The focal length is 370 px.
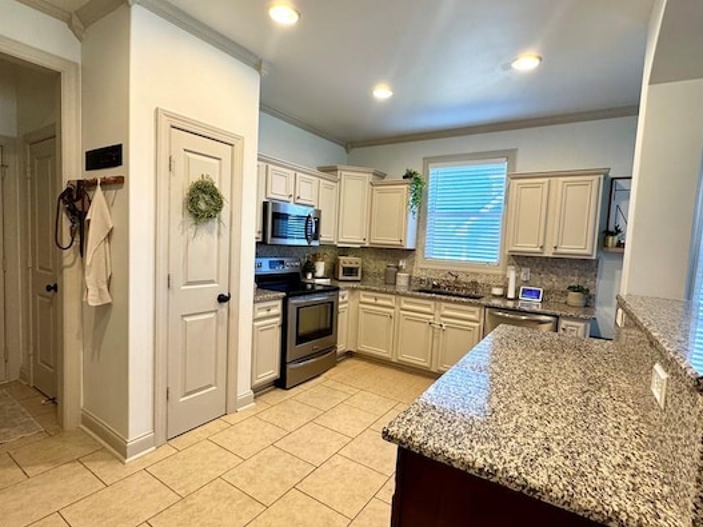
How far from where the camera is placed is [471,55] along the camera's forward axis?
2.63m

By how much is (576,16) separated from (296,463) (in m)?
3.16

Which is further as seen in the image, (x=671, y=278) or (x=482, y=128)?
(x=482, y=128)

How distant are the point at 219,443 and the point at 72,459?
842 mm

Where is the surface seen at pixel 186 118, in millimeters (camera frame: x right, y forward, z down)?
(-1064, 2412, -936)

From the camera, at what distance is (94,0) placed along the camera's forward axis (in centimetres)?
225

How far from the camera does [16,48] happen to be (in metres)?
2.23

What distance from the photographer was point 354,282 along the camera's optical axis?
4.70 meters

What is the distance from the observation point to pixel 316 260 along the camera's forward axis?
4622 millimetres

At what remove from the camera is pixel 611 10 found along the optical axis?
2023 millimetres

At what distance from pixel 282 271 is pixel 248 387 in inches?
57.1

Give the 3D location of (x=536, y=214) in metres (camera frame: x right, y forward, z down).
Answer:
(1.86, 3.64, -0.49)

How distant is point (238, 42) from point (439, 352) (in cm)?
324

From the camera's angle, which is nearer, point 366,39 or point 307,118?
point 366,39

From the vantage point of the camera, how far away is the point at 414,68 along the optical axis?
2873 mm

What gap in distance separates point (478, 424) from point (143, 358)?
6.99ft

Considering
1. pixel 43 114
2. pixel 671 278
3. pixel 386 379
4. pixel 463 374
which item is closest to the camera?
pixel 463 374

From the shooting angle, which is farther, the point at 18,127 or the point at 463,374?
the point at 18,127

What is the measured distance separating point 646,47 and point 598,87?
811mm

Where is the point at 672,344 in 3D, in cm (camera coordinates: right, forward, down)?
(76, 85, 19)

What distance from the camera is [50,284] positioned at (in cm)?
300

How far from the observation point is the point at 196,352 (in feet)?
8.59

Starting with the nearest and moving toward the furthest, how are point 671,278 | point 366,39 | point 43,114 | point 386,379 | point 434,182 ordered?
point 671,278 < point 366,39 < point 43,114 < point 386,379 < point 434,182
